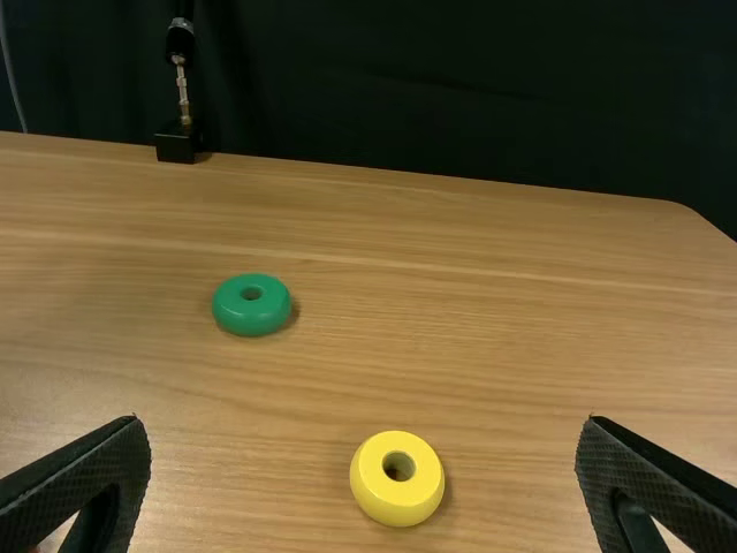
<question>What distance is the spot at pixel x=730, y=169 from the camera at in cm? Just the number.</question>
<answer>67.5</answer>
<question>What distance is the spot at pixel x=654, y=122 from the camera at in cm? Just the number.</question>
<answer>64.8</answer>
<question>What distance is the spot at pixel x=267, y=197 from the camera at in cm? Just the number.</question>
<answer>50.2</answer>
<question>What distance is the spot at pixel x=693, y=296 from the camera at in cm? Just the number.</question>
<answer>42.4</answer>
<question>What distance is the spot at pixel x=61, y=471 from the camera at in cm? Just the number.</question>
<answer>7.0</answer>
<question>What distance is the spot at pixel x=260, y=211 from the camera at in cm? Just the number.</question>
<answer>47.5</answer>
<question>Need depth of the spot at pixel x=68, y=455 from the camera. Report lengths in cm. Just the number.</question>
<answer>7.3</answer>
